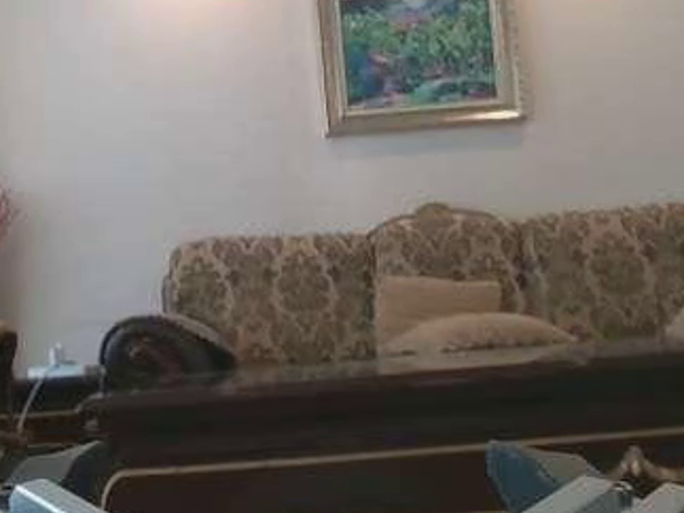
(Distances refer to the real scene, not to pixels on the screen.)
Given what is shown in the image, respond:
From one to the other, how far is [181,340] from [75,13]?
5.641 feet

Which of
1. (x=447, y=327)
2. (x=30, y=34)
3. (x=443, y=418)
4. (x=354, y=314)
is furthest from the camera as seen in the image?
(x=30, y=34)

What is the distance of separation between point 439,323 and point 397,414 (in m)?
1.416

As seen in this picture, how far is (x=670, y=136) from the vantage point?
3.476 metres

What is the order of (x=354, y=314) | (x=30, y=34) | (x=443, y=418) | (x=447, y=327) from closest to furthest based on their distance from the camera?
(x=443, y=418) → (x=447, y=327) → (x=354, y=314) → (x=30, y=34)

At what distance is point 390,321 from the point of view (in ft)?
9.400

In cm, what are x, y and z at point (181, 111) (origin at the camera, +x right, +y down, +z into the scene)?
(-65.4, -58.8, 334.0)

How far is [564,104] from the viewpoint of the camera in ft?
11.352

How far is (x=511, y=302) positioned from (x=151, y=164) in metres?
1.486

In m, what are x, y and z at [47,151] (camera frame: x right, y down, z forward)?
(-1.192, -0.427, 3.279)

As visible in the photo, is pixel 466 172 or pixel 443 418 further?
pixel 466 172

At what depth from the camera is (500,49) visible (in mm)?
3450

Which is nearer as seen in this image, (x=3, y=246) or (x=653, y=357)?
(x=653, y=357)

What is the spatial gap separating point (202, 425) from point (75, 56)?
8.607ft

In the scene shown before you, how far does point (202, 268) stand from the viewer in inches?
117.38

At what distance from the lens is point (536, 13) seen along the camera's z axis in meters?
3.493

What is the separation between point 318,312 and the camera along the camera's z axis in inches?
116.32

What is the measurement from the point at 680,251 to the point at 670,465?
6.787 ft

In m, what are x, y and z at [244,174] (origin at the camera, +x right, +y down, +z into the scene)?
(-0.395, -0.327, 3.331)

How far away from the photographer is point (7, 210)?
3.227m

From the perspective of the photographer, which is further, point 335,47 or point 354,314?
point 335,47

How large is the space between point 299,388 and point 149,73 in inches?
99.76

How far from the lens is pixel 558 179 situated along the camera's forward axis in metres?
3.426
